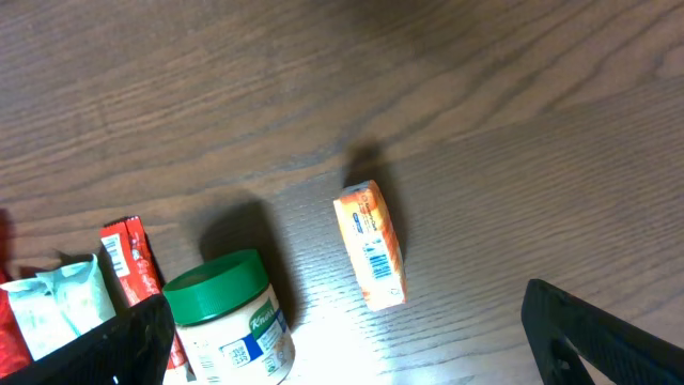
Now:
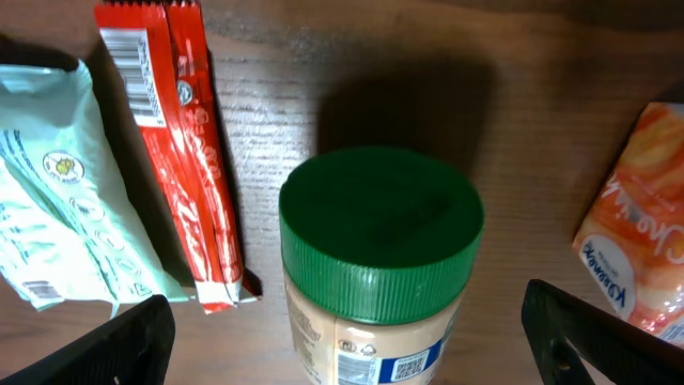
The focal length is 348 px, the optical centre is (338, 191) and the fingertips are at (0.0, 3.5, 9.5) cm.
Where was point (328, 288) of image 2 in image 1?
[186, 309]
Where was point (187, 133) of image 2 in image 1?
[139, 273]
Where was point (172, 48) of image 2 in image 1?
[129, 237]
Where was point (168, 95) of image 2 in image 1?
[128, 258]
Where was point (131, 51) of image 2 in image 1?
[113, 243]
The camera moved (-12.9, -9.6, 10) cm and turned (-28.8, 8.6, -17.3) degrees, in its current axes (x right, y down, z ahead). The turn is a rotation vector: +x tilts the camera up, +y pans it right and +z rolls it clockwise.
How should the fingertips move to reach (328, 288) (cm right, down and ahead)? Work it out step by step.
Match in image 1: (186, 309)
Lens distortion: small
Corrected for the turn = (186, 309) rotated by (28.8, -8.6, 17.3) degrees = (117, 71)
Parallax in y = 71 - 288 = -217 px
Pixels from centre = 71 - 191 = -120 px
Depth = (focal length * move down - pixels from centre * move ahead) / parallax = (348 * (-9.6) - (-120) * 10) / (-217) = (-3340.8 - (-1200)) / (-217) = -2140.8 / (-217) = 9.9 cm
Right of the camera = (x - centre x) * depth / focal length = (328 - 338) * 9.9 / 348 = -0.3 cm
Down from the camera = (y - centre y) * depth / focal length = (288 - 191) * 9.9 / 348 = 2.8 cm
From the fingertips = (right, down, depth) - fingertips = (-0.3, 2.8, 9.9) - (0.0, 3.5, 9.5) = (-0.3, -0.7, 0.4) cm
If I closed now, would that point be between the fingertips? maybe
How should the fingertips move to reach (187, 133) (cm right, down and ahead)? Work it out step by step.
Match in image 1: (139, 273)
Lens distortion: small
Corrected for the turn = (139, 273) rotated by (28.8, -8.6, 17.3) degrees = (58, 11)
Parallax in x = 58 - 187 = -129 px
Pixels from centre = 58 - 338 = -280 px
Depth = (focal length * move right - pixels from centre * move ahead) / parallax = (348 * (-12.9) - (-280) * 10) / (-129) = (-4489.2 - (-2800)) / (-129) = -1689.2 / (-129) = 13.1 cm
Right of the camera = (x - centre x) * depth / focal length = (187 - 338) * 13.1 / 348 = -5.7 cm
Down from the camera = (y - centre y) * depth / focal length = (133 - 191) * 13.1 / 348 = -2.2 cm
From the fingertips = (right, down, depth) - fingertips = (-5.7, -2.2, 13.1) - (0.0, 3.5, 9.5) = (-5.7, -5.7, 3.6) cm
If I closed now, would that point be between the fingertips? no
